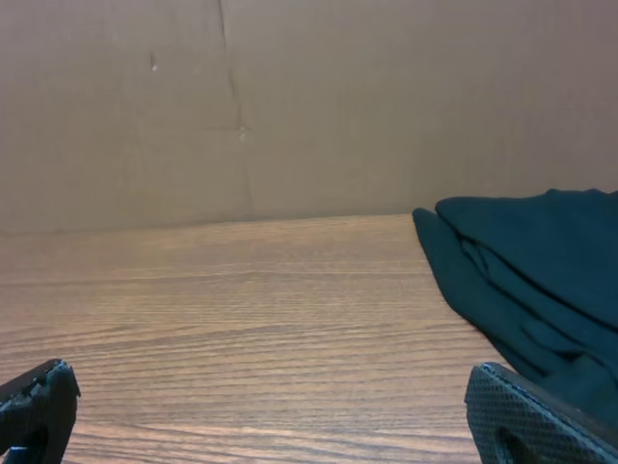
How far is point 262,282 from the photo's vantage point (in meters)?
0.486

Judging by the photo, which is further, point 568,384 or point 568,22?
point 568,22

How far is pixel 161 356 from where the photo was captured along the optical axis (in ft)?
1.249

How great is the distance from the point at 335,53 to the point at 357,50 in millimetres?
28

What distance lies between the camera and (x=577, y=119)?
593mm

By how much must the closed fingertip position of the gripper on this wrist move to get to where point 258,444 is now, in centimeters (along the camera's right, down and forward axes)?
(-2.7, 11.6, 20.0)

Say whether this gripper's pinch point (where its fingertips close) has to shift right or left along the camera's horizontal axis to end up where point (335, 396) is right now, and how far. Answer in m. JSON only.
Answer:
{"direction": "right", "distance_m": 0.029}

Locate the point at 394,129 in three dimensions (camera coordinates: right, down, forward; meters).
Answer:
(0.118, -0.143, 0.594)

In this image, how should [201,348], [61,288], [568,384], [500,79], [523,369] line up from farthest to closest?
[500,79]
[61,288]
[201,348]
[523,369]
[568,384]

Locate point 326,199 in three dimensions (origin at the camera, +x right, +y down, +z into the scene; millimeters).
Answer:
(25, -50, 643)

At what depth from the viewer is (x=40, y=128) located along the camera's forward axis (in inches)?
22.82

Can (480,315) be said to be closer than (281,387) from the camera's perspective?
No

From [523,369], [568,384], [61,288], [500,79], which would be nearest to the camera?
[568,384]

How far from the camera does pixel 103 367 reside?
1.212ft

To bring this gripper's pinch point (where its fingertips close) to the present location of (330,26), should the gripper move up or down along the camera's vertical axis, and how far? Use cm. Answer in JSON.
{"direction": "up", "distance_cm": 29.4}

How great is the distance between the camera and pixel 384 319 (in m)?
0.414

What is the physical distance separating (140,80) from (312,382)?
1.488ft

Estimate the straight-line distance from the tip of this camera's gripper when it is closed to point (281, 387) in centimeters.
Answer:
26.3

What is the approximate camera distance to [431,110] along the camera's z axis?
1.911ft

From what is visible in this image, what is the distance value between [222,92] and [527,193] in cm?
46.7

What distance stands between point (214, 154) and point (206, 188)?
0.190 feet

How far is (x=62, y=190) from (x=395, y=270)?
52.1cm

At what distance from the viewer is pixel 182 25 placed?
0.521 m

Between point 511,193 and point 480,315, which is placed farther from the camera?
point 511,193

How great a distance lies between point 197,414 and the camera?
1.046 feet

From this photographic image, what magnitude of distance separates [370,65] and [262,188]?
229mm

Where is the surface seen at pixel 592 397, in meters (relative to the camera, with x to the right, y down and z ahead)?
(0.183, 0.107, 0.287)
